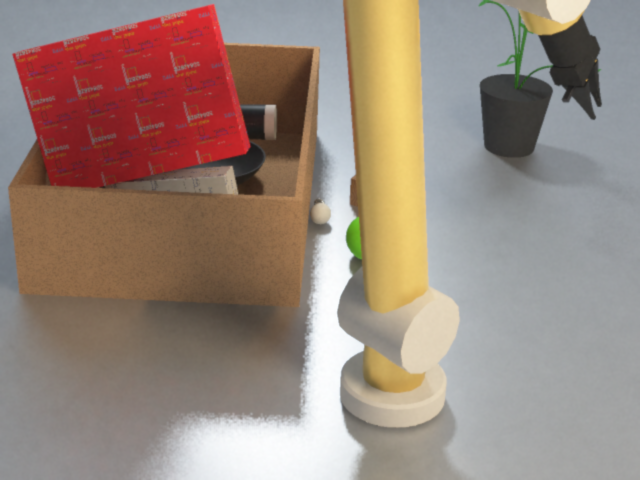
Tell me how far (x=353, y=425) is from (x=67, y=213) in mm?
500

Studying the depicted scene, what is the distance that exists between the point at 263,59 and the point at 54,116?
525 mm

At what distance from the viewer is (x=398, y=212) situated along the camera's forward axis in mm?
1341

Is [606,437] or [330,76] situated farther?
[330,76]

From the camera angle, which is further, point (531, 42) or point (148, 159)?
point (531, 42)

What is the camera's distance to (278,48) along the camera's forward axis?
2.147 meters

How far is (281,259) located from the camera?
1.675 metres

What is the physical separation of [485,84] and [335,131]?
29.2cm

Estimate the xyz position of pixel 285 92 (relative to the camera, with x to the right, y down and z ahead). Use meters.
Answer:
(-0.063, -0.268, 2.187)

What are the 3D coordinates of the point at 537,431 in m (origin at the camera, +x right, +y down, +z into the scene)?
(0.267, 0.235, 1.481)

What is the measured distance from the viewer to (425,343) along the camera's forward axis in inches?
56.59

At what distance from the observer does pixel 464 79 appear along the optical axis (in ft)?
8.193

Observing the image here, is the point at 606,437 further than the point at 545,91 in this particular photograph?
No

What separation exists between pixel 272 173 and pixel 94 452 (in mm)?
774

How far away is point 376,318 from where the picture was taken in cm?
143.1

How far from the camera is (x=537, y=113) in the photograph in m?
2.124

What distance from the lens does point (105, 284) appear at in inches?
67.19
